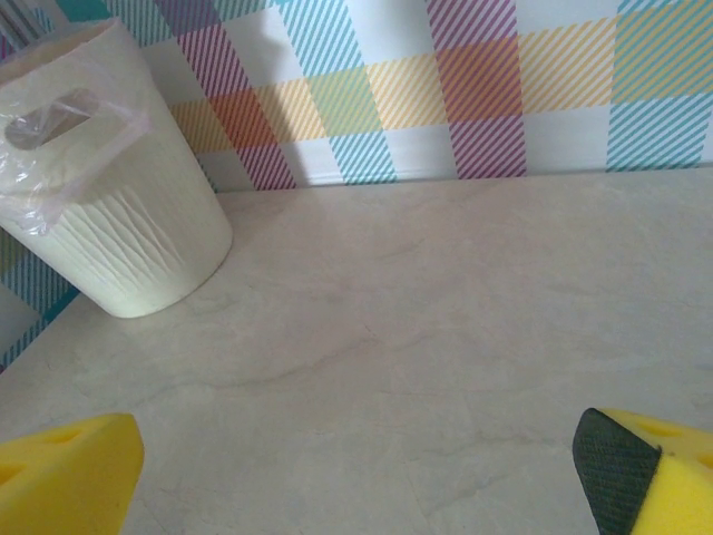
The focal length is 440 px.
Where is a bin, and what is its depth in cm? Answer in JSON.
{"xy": [111, 213], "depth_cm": 48.5}
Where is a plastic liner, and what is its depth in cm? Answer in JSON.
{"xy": [67, 110], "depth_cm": 41.3}
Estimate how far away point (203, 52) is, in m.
0.596
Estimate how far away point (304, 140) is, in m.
0.642
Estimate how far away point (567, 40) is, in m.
0.434
